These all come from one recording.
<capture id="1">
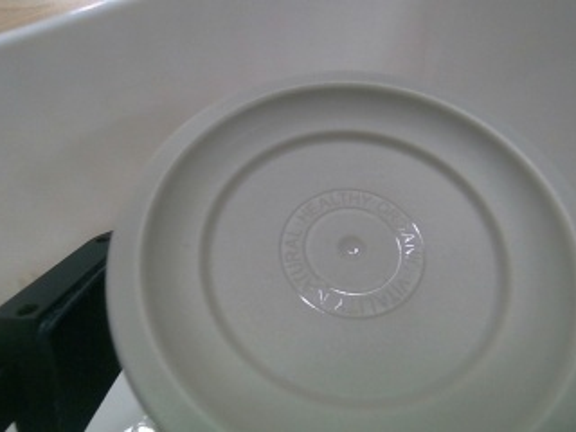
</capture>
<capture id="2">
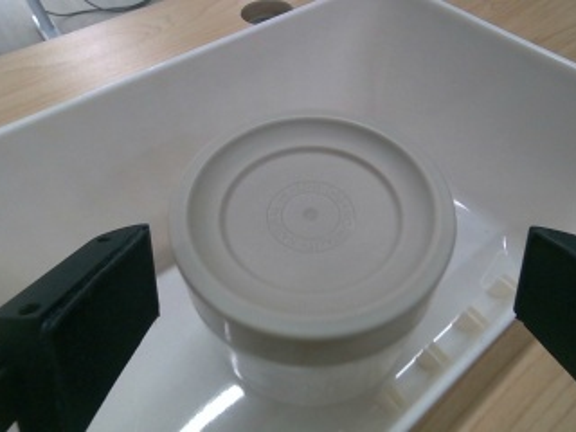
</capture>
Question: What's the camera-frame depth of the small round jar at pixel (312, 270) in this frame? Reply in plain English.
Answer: Roughly 100 millimeters from the viewpoint.

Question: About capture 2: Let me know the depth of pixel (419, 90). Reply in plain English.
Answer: Its depth is about 200 millimeters.

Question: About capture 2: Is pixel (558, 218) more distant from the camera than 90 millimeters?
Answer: yes

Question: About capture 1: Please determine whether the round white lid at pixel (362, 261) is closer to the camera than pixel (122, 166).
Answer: yes

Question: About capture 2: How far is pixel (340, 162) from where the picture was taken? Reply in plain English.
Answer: Estimated at 122 millimeters.

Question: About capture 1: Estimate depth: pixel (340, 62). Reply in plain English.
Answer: 154 millimeters from the camera.

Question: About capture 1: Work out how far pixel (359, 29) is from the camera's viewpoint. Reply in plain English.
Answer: I'd estimate 148 millimeters.

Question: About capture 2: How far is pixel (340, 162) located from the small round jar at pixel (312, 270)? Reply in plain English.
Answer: Roughly 39 millimeters in a straight line.

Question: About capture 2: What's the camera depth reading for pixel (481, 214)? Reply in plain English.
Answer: 208 millimeters, roughly.

